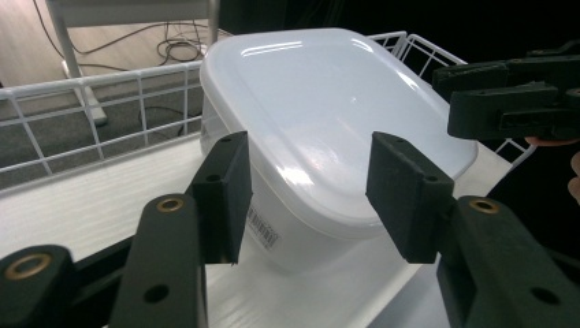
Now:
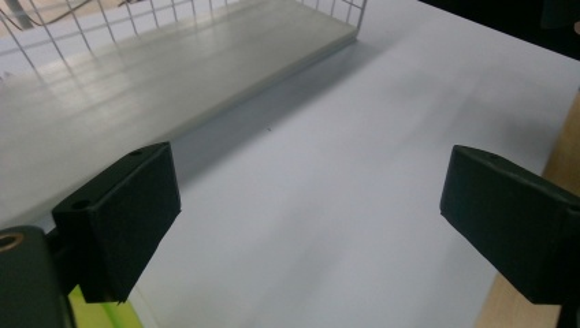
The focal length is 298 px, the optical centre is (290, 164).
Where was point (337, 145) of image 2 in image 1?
out of view
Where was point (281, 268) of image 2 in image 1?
out of view
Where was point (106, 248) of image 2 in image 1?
on the gripper
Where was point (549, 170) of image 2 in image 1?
out of view
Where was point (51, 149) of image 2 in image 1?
out of view
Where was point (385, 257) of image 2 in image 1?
out of view
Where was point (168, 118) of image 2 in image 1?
out of view
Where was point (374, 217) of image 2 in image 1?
out of view
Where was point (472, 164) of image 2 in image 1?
on the gripper
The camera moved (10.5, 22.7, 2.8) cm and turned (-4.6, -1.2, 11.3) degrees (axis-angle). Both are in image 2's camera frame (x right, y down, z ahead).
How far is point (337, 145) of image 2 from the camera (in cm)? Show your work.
Match in image 1: out of view, so can't triangulate
Depth by eye: about 25.8 cm
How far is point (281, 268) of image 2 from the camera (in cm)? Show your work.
Match in image 1: out of view, so can't triangulate
Depth by eye: about 18.5 cm
